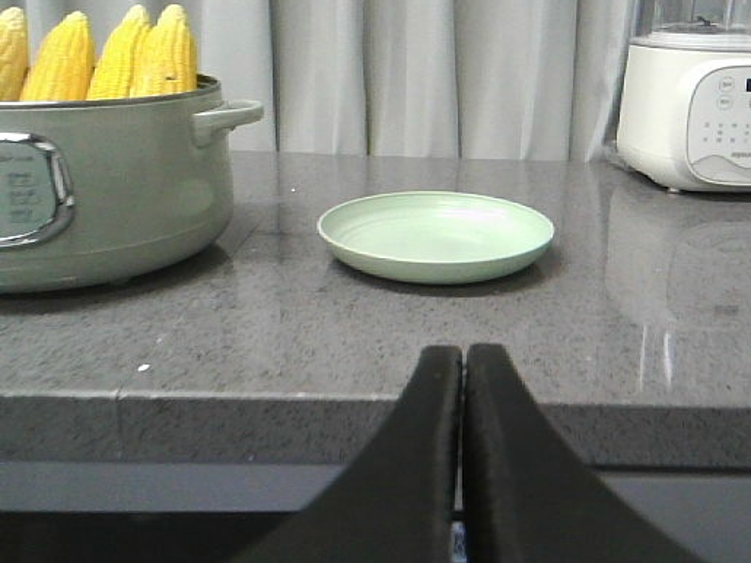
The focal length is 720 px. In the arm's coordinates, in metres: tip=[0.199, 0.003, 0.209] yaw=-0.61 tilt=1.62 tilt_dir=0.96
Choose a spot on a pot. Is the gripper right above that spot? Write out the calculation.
Pot: pixel (118, 185)
Spot straight below the gripper: below the picture
Offset right in the picture ≈ -0.223 m
Offset up in the picture ≈ 0.364 m
Picture right, in the arm's axes = (cos(yaw), sin(yaw)) = (cos(-0.61), sin(-0.61)) = (0.820, -0.573)
Picture up, in the arm's axes = (-sin(yaw), cos(yaw)) = (0.573, 0.820)
Move = offset right × picture right + offset up × picture up = -0.223 × (0.820, -0.573) + 0.364 × (0.573, 0.820) = (0.026, 0.426) m
Goal = tip + move = (0.199, 0.003) + (0.026, 0.426) = (0.225, 0.429) m
Distance to move = √(0.026² + 0.426²) = 0.427 m
Lined up (within 0.02 m)? 0.427 ≥ 0.02, so no
